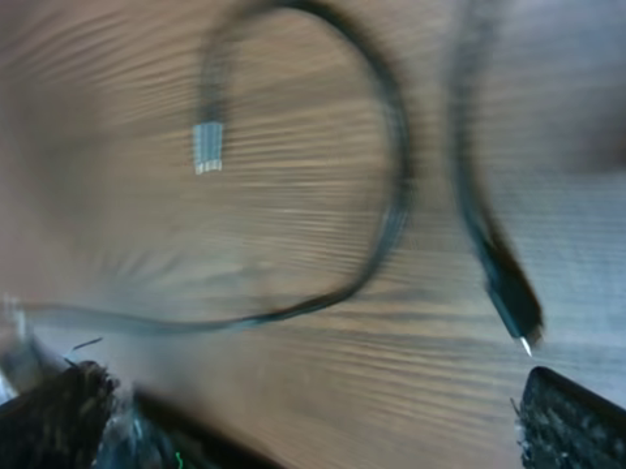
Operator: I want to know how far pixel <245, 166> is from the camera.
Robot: 19.8 cm
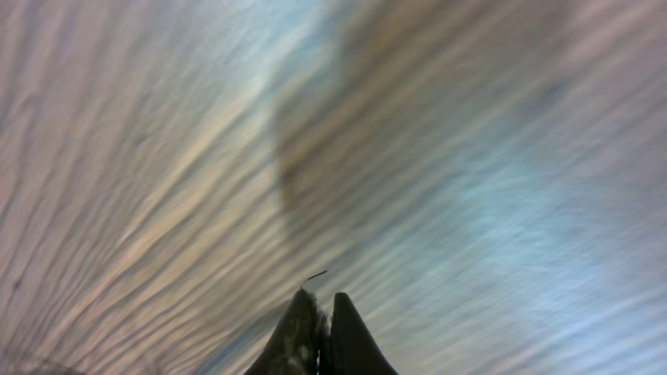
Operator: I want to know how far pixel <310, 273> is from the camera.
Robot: 14.4 cm
